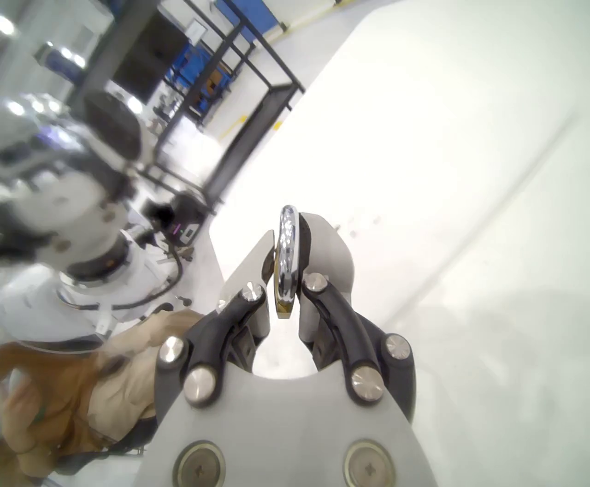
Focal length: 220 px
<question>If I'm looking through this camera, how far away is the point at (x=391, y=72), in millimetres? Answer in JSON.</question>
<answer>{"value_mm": 308}</answer>
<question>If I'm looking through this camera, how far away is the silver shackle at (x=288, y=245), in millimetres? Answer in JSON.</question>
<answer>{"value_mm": 104}</answer>
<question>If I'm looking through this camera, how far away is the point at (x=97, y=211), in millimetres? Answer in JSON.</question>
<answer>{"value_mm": 171}</answer>
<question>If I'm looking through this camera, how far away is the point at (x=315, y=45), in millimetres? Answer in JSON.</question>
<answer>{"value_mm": 2322}</answer>
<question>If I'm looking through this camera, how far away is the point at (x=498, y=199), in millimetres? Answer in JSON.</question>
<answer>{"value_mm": 159}</answer>
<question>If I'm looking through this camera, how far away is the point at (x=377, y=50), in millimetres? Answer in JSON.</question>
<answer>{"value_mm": 355}</answer>
